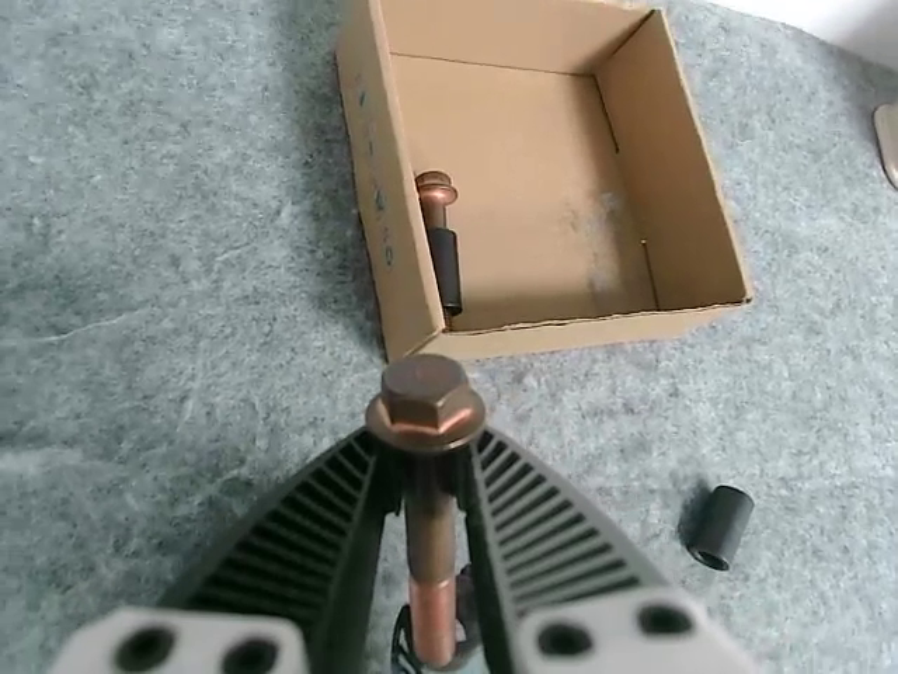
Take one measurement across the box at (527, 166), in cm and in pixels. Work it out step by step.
Actual size ≈ 15.9 cm
Opposite edges: (356, 185), (703, 148)
Size in pixels = sqrt((703 - 356)^2 + (185 - 148)^2) = 349 px
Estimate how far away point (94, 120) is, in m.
0.238
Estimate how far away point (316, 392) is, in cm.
24.0
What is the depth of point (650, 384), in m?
0.305
